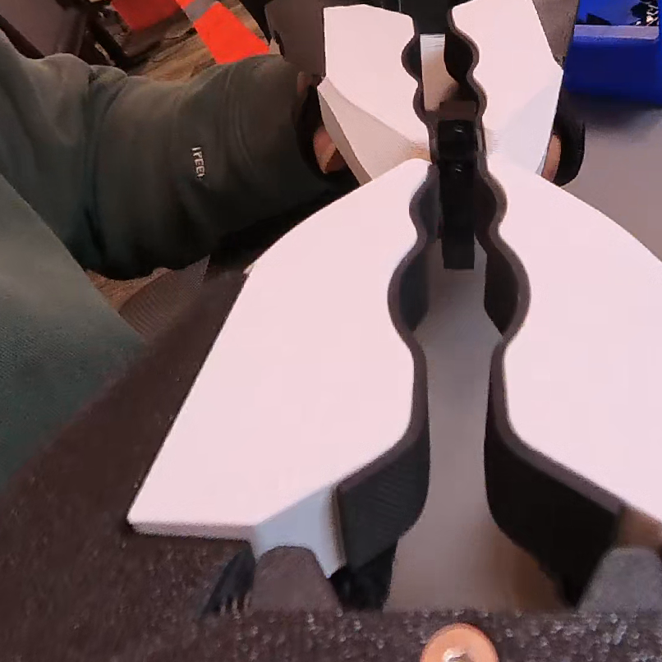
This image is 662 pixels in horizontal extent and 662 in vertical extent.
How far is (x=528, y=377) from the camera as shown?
7.8cm

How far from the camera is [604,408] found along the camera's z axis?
0.073 metres

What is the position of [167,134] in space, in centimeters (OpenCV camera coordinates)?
(-9.0, -11.5, 38.7)

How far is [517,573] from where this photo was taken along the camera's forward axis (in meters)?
0.211

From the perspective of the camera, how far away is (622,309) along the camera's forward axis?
0.084m

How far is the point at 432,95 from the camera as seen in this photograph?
0.696ft

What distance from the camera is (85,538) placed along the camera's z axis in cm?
7.3

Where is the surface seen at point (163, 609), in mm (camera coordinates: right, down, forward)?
(-13, 23, 66)

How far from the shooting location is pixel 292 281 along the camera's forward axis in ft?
0.318

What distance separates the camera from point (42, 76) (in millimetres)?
395

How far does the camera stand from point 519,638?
0.180ft

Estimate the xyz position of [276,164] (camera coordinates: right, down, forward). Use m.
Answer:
(-0.027, -0.093, 0.361)
